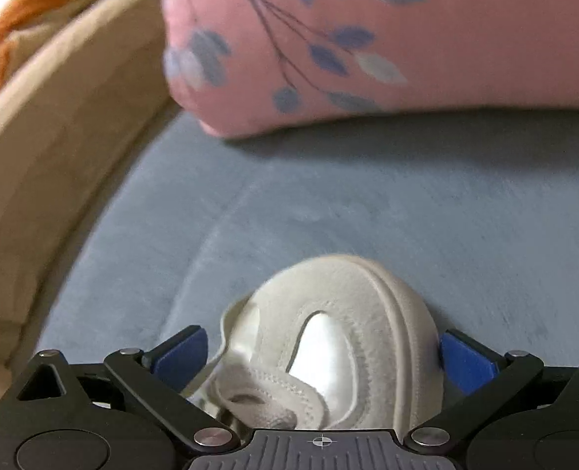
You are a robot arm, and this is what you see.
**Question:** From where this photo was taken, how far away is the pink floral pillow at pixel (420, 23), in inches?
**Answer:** 6.4

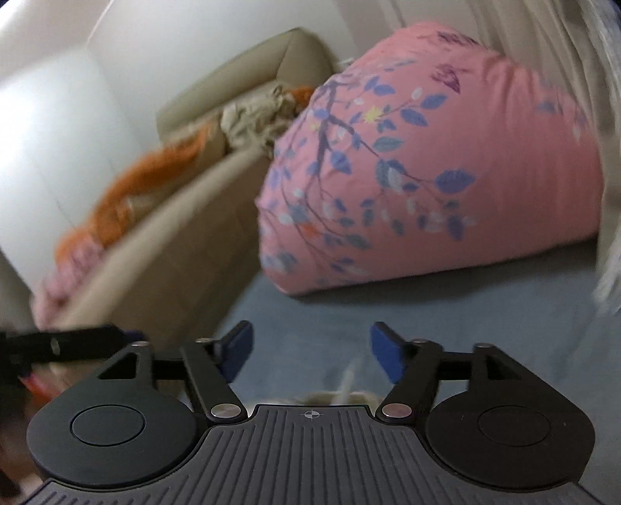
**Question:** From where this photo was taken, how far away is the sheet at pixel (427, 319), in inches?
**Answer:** 16.5

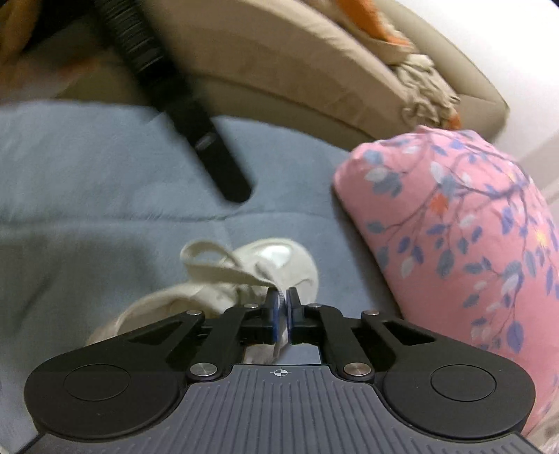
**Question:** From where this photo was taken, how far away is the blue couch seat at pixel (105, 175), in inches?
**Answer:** 8.7

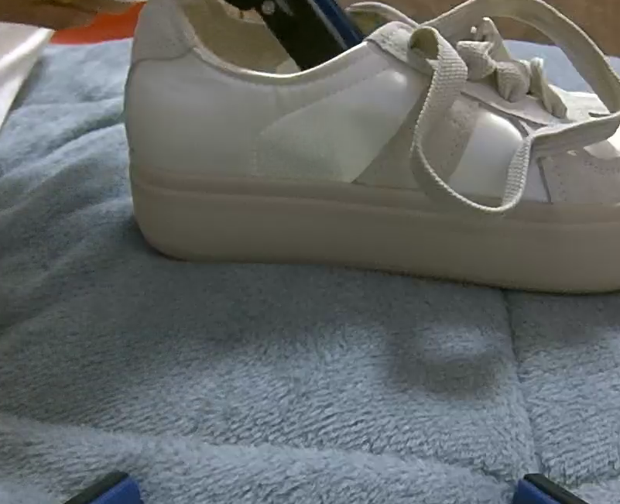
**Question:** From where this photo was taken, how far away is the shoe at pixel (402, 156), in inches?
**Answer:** 7.1

